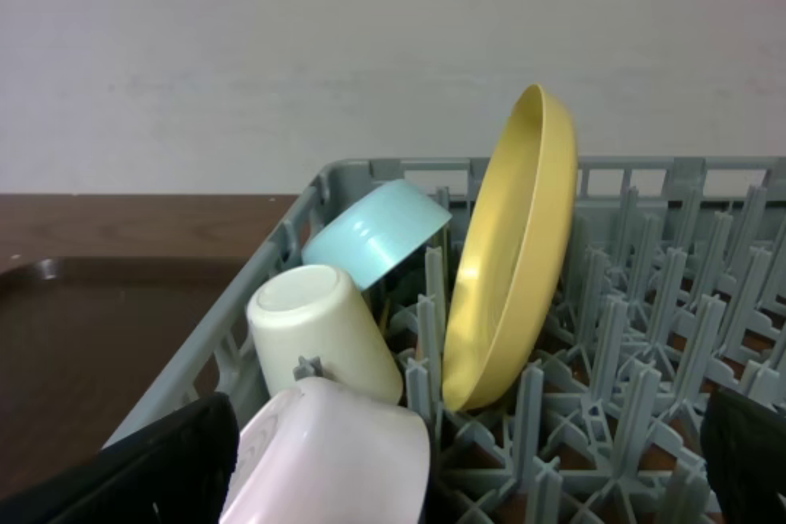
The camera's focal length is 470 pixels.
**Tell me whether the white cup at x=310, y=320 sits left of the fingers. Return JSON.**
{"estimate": true}

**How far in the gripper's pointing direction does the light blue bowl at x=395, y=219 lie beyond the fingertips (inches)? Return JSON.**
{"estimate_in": 8.8}

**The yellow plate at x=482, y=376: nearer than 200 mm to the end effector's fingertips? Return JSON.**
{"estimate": true}

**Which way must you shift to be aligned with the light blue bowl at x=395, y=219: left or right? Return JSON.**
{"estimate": "left"}

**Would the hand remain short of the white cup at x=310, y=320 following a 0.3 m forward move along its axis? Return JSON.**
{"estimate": false}

